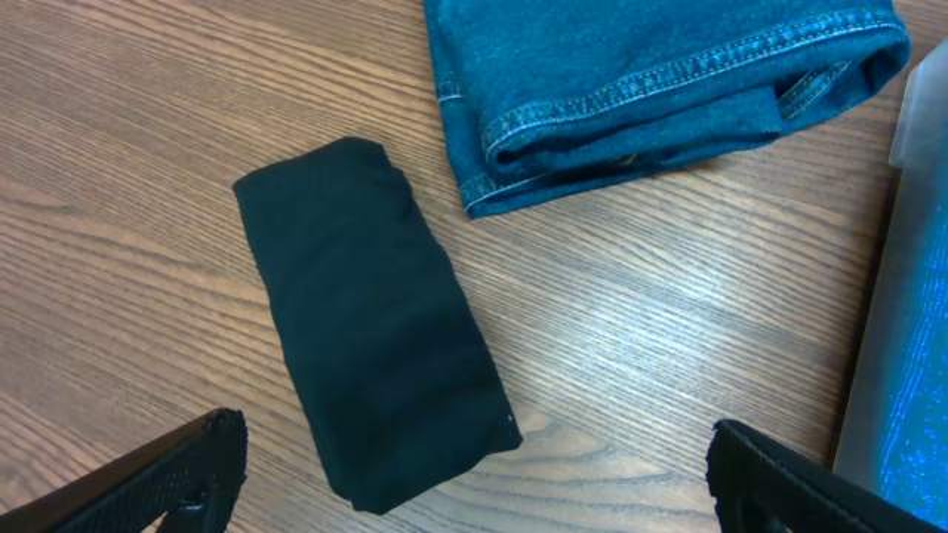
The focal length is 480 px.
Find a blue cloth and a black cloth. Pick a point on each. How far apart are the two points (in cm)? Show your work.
Blue cloth: at (600, 91), depth: about 21.6 cm
Black cloth: at (393, 372), depth: about 23.8 cm
Offset across the image: about 16.3 cm
Depth offset = 23.8 - 21.6 = 2.2 cm
Distance = sqrt(offset across the image^2 + depth offset^2) = sqrt(16.3^2 + 2.2^2) = 16.4 cm
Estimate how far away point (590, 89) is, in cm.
21.8
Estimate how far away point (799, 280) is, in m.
0.257
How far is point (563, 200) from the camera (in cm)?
27.9
